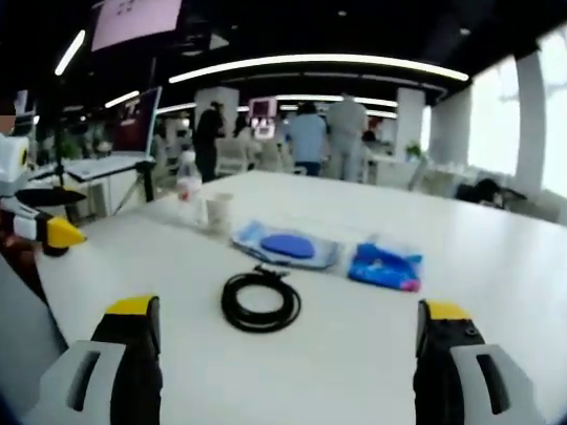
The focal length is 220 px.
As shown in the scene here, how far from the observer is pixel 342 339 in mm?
231

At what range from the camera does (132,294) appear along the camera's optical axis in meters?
0.26

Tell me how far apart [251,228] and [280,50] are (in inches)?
170.23

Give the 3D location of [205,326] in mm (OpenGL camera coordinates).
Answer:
(-97, -143, -238)

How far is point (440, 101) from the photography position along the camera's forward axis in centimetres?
424.0

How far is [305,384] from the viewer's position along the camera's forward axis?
0.567 feet

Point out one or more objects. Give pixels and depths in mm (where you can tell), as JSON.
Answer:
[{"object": "cable", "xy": [260, 302]}, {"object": "bagged disc", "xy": [289, 246], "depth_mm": 430}]

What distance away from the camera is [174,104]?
4.85 m

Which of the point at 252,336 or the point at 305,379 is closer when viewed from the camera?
the point at 305,379

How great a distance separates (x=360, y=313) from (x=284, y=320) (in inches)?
4.21

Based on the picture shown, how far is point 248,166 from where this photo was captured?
3.13 metres

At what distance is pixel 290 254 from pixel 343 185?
72.2 cm

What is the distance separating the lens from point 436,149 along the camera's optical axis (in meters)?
4.56

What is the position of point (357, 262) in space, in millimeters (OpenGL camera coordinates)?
(128, -88, -366)

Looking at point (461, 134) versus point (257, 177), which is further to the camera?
point (461, 134)

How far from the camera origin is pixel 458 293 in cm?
28.3

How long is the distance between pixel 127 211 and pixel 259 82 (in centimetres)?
578.0

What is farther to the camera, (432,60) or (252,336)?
(432,60)
